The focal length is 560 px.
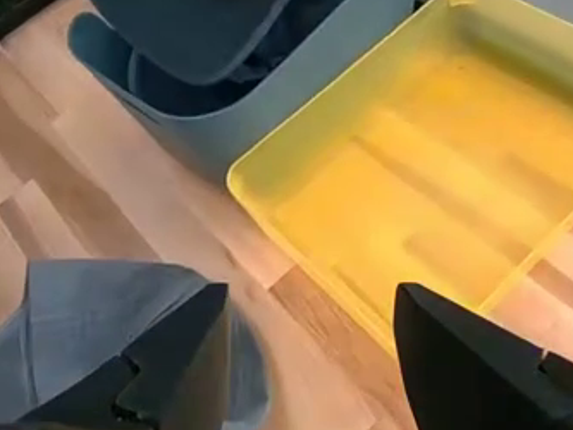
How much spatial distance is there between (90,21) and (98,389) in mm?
427

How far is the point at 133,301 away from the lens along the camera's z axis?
1.350 feet

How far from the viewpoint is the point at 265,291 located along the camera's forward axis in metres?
0.41

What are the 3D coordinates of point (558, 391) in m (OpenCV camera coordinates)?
(0.031, 0.020, 0.064)

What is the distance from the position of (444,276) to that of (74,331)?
0.27 meters

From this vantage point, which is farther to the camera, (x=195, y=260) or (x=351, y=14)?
(x=195, y=260)

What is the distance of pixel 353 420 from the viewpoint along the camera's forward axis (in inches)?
14.11

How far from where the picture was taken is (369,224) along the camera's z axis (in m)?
0.42

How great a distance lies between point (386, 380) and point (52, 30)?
0.54 m

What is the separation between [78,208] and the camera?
49.4 cm

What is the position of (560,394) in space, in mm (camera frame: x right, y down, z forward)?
(31, 20, 64)

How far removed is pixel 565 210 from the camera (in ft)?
1.30

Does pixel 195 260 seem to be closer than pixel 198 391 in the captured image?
No

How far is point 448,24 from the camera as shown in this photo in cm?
45.9

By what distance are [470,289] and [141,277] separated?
0.24 metres

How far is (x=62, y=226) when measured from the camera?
0.49 meters

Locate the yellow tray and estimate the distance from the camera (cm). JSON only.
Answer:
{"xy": [463, 157], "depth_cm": 43.5}

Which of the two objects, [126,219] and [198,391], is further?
[126,219]
